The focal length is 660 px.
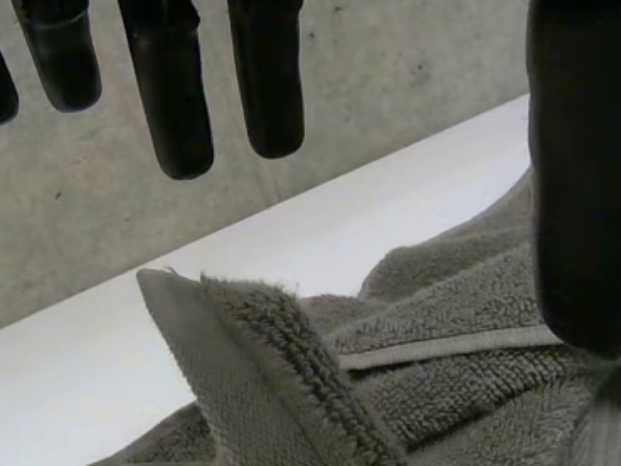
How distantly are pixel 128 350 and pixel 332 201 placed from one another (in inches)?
11.03

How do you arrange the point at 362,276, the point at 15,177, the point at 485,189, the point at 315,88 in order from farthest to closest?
the point at 315,88 → the point at 15,177 → the point at 485,189 → the point at 362,276

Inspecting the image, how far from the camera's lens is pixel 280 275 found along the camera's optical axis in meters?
0.508

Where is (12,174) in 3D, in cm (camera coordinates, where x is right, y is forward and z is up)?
(-29.1, 63.3, 5.8)

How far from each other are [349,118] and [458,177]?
20.3cm

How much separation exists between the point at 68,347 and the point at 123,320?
49 mm

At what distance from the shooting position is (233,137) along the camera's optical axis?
71.1cm

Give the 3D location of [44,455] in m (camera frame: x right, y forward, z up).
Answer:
(-0.151, 0.357, -0.126)

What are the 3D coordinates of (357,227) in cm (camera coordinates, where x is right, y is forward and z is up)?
(3.8, 55.4, 0.3)

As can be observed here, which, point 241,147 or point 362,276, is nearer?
point 362,276

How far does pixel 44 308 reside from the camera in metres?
0.661

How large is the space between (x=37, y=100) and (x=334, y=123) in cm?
31.1

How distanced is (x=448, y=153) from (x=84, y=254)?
0.385 meters

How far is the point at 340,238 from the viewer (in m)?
0.545

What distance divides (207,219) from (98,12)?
22.9 cm

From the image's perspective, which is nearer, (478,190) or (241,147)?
(478,190)

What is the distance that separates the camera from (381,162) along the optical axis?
758 millimetres

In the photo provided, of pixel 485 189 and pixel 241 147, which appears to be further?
pixel 241 147

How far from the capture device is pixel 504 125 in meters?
0.720

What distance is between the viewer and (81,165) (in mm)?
657

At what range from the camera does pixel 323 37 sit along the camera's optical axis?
2.397ft

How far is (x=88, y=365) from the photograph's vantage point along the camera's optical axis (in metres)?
0.464

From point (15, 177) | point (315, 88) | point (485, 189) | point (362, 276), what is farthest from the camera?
point (315, 88)
